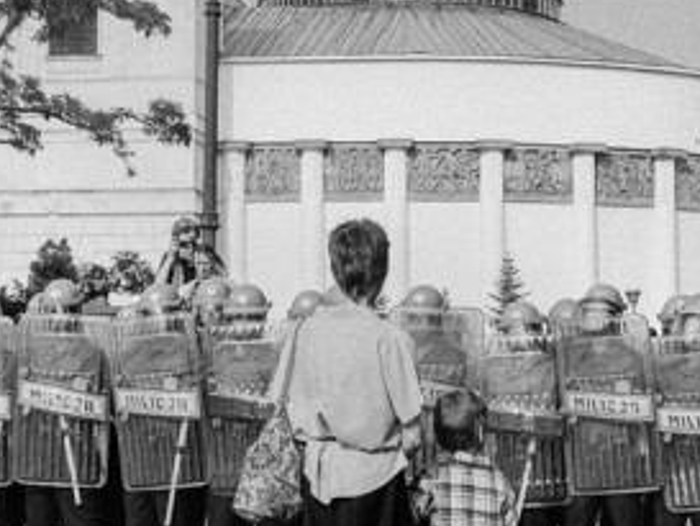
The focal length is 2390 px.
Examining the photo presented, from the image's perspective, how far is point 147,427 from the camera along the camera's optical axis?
14185 millimetres

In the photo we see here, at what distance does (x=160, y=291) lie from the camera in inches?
572

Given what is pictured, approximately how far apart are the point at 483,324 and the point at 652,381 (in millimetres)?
1095

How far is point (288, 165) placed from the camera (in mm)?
78250

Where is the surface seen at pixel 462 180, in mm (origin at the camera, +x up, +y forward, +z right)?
(2707, 78637, 3721)

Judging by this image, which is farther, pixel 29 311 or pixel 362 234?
pixel 29 311

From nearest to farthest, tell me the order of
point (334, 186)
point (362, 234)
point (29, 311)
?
1. point (362, 234)
2. point (29, 311)
3. point (334, 186)

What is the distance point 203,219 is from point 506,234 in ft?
182

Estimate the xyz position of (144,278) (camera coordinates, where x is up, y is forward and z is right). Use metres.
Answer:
(-0.33, 51.18, -4.37)

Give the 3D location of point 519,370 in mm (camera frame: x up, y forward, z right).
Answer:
(-648, 14330, 1017)

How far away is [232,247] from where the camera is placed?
255ft

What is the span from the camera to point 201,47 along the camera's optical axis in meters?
73.3

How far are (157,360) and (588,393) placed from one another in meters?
2.57

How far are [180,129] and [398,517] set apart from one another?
40330 millimetres

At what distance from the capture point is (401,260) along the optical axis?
77.8m

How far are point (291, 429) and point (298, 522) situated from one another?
0.36 metres

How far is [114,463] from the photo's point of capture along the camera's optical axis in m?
14.7

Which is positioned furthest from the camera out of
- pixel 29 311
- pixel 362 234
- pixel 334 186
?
pixel 334 186

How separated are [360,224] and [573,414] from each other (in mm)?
5046

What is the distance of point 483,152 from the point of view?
260ft

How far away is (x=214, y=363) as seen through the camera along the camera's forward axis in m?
14.2

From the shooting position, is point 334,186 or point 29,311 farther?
point 334,186
